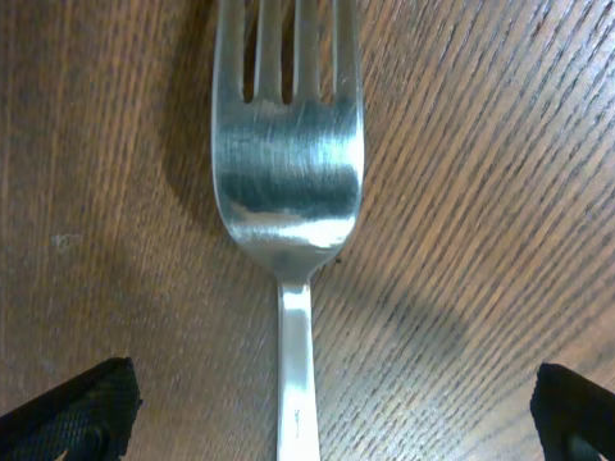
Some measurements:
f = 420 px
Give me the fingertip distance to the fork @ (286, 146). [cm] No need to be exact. About 5 centimetres.
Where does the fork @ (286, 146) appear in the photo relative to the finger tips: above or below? Above.
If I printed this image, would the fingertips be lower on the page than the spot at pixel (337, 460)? No.
